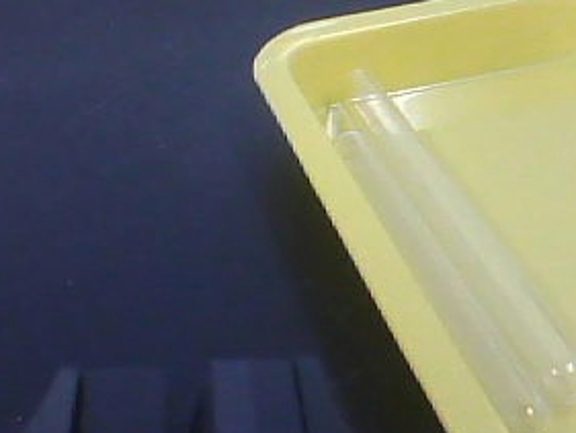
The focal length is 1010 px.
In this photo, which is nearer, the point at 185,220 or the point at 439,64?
the point at 185,220

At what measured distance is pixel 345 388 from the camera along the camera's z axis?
31.3cm

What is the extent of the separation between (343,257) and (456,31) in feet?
0.425

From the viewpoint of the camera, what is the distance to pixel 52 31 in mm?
513

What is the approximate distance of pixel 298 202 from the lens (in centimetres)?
38.8

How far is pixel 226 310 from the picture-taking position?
0.343 metres

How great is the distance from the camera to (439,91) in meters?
0.441

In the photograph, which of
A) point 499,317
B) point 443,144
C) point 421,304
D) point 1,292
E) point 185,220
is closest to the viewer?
point 421,304

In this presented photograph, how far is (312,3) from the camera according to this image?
525 mm

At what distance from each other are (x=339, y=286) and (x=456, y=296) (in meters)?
0.039

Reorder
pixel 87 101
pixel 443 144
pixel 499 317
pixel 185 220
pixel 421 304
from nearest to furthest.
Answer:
pixel 421 304 < pixel 499 317 < pixel 185 220 < pixel 443 144 < pixel 87 101

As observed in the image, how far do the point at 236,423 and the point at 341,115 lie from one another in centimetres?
33.5

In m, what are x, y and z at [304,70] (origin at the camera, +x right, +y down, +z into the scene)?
(0.007, -0.060, 0.420)

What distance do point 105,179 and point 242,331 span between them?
4.25 inches

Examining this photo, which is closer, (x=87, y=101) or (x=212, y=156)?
(x=212, y=156)

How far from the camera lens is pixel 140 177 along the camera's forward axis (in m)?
0.407

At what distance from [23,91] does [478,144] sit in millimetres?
208

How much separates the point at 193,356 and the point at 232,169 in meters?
0.105

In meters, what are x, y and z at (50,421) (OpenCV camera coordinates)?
(-0.024, 0.020, 0.099)

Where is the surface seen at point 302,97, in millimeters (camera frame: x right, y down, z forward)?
(6, -46, 391)

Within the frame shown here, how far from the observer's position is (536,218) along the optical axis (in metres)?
0.376

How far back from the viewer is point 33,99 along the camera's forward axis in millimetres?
460
